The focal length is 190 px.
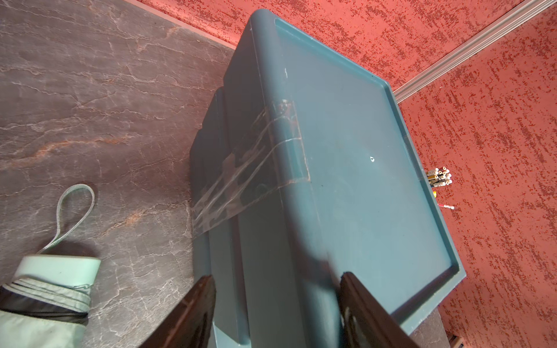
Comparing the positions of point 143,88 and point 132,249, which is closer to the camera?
point 132,249

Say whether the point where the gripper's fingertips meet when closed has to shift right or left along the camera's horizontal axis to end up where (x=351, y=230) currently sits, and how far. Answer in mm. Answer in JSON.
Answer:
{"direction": "right", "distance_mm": 44}

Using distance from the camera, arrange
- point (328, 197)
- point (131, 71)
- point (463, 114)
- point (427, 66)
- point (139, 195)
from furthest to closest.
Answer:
point (427, 66) → point (463, 114) → point (131, 71) → point (139, 195) → point (328, 197)

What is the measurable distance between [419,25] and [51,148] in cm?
75.3

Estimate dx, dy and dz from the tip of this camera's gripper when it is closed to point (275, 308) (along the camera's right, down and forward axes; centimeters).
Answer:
(0.0, 1.5, 0.5)

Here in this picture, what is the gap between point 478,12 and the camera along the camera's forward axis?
19.29 inches

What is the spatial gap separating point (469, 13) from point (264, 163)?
0.718 metres

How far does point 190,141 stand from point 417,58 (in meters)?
0.699

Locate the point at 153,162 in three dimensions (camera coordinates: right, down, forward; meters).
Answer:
(-0.172, -0.013, 0.273)

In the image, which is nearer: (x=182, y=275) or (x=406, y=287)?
(x=406, y=287)

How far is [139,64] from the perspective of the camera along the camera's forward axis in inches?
12.17

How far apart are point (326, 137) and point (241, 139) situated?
62mm

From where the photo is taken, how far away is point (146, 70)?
312mm

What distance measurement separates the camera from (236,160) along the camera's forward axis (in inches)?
5.94

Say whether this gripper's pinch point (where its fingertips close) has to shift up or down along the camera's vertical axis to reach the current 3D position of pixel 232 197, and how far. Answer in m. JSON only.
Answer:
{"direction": "up", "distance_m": 0.032}

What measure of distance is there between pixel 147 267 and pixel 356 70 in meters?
0.312

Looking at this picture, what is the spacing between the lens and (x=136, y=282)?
0.729 feet

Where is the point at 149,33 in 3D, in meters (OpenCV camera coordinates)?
(-0.219, -0.225, 0.337)

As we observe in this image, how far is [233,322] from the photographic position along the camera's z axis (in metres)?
0.141

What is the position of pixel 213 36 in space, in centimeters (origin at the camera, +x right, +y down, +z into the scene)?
(-13.5, -27.2, 41.7)

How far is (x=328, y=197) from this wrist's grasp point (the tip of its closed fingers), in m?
0.051

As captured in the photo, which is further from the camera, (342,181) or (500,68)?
(500,68)

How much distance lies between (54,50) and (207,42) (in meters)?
0.235

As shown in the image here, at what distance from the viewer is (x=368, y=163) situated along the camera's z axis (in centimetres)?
15.5

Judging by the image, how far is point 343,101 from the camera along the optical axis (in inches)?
6.47

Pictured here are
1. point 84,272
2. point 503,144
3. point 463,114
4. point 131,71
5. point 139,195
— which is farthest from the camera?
point 463,114

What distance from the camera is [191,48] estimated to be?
1.232 ft
